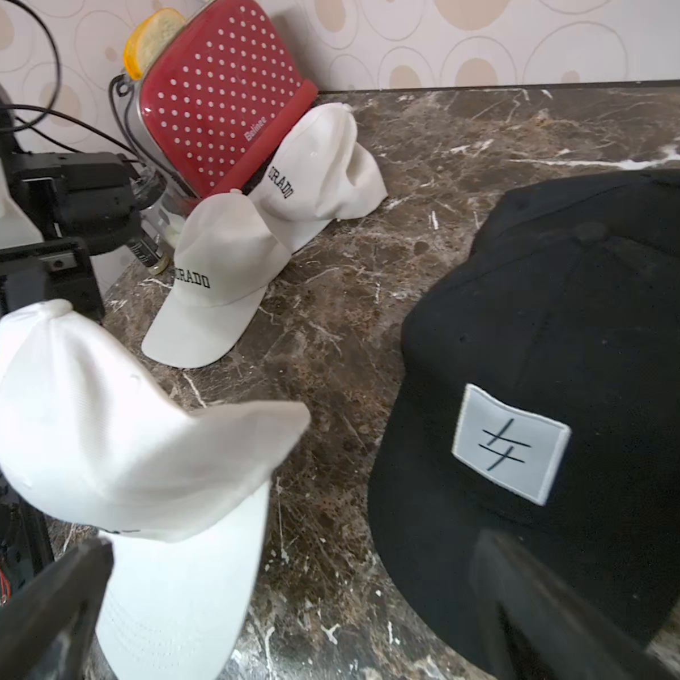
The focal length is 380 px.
Could you check whether the gripper is right or left of the black brim seen at (429, 520) in this image?
Answer:
Left.
Which way does the black brim seen at (429, 520) need to move relative to the camera to reach the black cap seen at (614, 398), farther or closer?
Answer:
Closer.
quick one: gripper goes right, does it move away from the black cap seen at (614, 398)? True or false?
Answer:
False.
In this photo, which way must the black brim seen at (429, 520) travel vertically to reach the black cap seen at (614, 398): up or down?
Answer:
Up.
